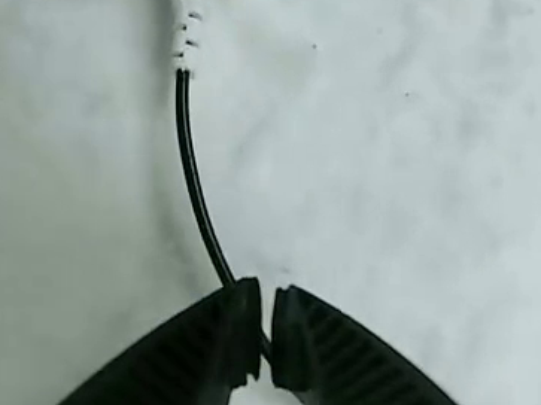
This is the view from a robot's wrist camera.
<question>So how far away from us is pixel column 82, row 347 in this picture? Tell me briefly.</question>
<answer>Pixel column 82, row 347 is at a depth of 17.2 centimetres.</answer>
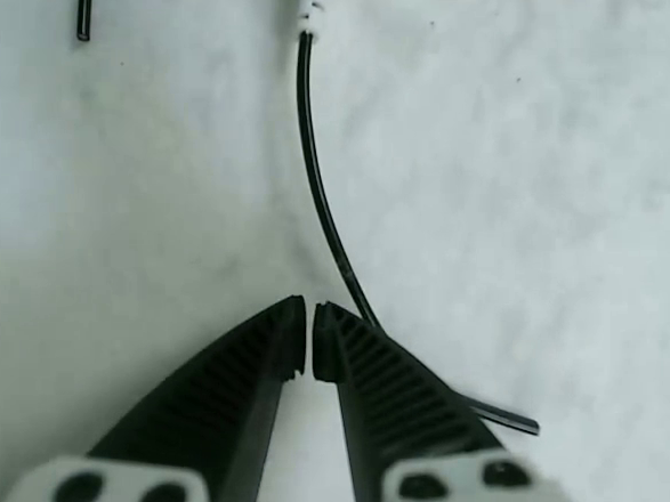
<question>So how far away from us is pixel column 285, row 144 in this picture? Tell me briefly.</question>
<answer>Pixel column 285, row 144 is at a depth of 14.3 centimetres.</answer>
